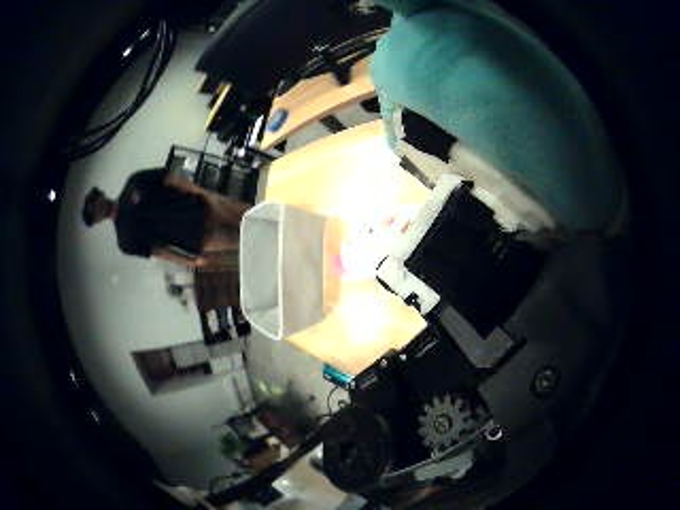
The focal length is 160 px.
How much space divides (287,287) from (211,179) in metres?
2.685

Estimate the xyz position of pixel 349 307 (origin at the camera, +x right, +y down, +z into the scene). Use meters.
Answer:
(0.031, 0.152, 0.420)

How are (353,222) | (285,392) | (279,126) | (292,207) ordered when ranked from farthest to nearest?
1. (285,392)
2. (279,126)
3. (353,222)
4. (292,207)

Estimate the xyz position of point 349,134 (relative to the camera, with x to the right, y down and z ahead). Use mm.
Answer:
(36, -360, 428)

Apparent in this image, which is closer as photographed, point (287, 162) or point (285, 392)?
point (287, 162)

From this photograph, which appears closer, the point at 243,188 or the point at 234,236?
the point at 234,236

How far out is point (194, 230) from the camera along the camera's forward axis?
742 millimetres

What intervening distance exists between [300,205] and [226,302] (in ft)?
7.354

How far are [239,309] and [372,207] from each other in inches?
109.39

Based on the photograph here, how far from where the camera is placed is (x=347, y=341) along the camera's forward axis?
0.421 metres

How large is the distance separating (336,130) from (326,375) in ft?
4.665

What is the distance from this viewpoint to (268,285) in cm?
55.2

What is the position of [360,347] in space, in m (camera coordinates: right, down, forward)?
(0.061, 0.266, 0.398)

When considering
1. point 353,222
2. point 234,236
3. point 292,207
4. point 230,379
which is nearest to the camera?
point 292,207

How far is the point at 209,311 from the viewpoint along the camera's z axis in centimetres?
178.7

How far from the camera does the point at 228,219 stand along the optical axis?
36.33 inches

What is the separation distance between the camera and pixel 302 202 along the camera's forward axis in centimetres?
53.4

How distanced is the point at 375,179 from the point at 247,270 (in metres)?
0.480

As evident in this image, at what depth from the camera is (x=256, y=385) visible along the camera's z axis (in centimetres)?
245.1

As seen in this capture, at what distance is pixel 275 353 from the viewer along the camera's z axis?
76.71 inches

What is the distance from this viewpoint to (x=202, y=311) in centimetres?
167.8

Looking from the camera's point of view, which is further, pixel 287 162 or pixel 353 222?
pixel 287 162

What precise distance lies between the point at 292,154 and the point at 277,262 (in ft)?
1.472
